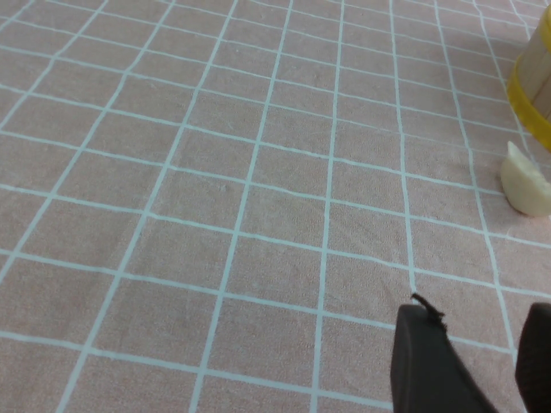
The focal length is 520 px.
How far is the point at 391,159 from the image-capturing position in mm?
350

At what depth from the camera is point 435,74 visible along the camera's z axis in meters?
0.445

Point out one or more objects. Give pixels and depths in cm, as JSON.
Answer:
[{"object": "dumpling", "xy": [530, 186], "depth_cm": 32.6}]

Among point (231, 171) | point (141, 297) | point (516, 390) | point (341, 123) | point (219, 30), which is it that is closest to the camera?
point (516, 390)

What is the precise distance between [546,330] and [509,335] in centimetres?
18.0

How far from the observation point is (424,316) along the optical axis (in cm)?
10.6

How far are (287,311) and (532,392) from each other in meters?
0.150

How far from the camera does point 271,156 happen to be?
32.7cm

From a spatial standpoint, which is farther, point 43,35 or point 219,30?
point 219,30

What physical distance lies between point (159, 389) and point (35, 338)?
56 millimetres

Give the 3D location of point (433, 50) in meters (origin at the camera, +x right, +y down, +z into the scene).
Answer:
(0.145, -0.143, 0.478)

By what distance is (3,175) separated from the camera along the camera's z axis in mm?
274

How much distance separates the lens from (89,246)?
25.2cm

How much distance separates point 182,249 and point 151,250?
1.5cm

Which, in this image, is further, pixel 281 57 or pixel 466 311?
pixel 281 57

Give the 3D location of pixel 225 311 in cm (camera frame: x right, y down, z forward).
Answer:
(-2.3, 4.9, 24.1)

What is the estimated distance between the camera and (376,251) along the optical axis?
0.287 meters

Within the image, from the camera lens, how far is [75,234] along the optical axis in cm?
25.6
